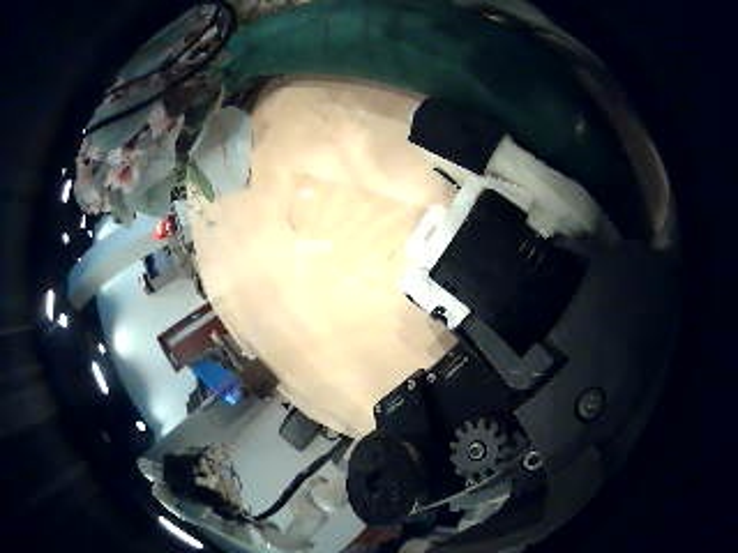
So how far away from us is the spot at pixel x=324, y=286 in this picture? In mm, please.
around 119 mm
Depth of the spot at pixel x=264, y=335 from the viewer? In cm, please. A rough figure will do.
around 27 cm
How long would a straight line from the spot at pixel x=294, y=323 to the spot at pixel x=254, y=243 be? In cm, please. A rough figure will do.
around 9 cm
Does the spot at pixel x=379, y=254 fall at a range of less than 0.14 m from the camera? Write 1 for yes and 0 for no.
1
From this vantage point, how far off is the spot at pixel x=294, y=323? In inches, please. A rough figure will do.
around 7 in
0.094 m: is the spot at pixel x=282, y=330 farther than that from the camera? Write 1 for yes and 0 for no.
1
